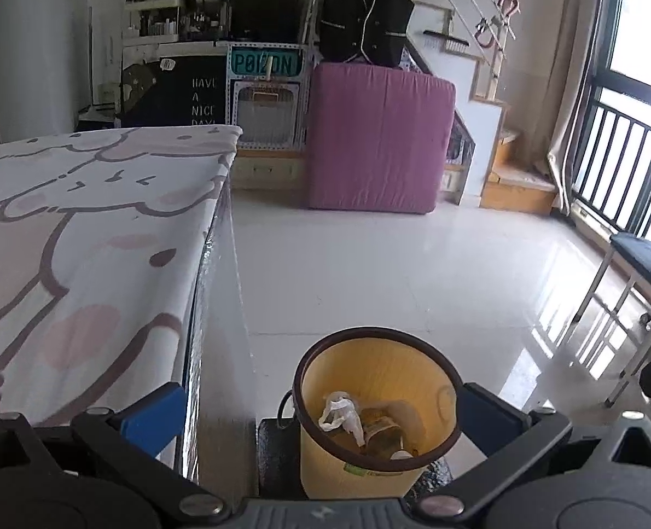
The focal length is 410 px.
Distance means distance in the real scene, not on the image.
The point at (367, 446) and the point at (565, 291) are 1.65m apart.
Seen from the camera, of the point at (302, 471) and the point at (565, 291) the further one is the point at (565, 291).
The camera sees the point at (98, 71) at a depth of 2.06m.
The point at (367, 446) is at a depth of 0.54m.
The point at (17, 133) appears at a camera distance of 1.78m.
Measured from the camera, the farther of the point at (396, 179) and the point at (165, 153) is the point at (396, 179).
Straight-line distance, the point at (165, 153) to the point at (17, 133): 2.10m.
